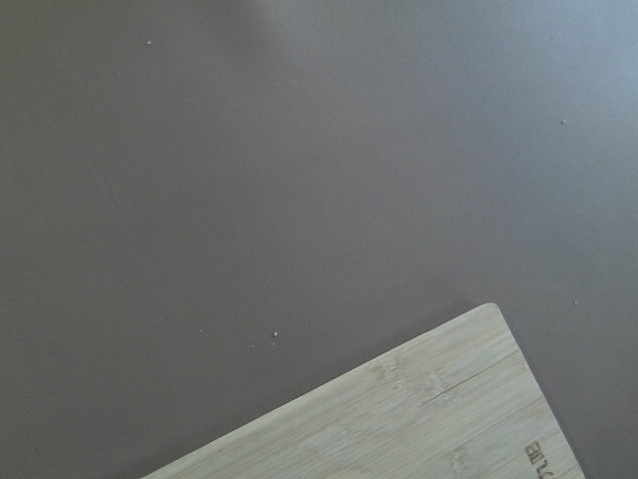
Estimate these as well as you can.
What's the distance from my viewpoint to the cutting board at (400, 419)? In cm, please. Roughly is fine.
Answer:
About 27 cm.
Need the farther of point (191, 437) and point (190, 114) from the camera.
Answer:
Point (190, 114).
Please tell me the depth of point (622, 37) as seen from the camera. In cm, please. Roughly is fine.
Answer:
About 41 cm.
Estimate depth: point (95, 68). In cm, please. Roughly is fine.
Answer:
About 30 cm.
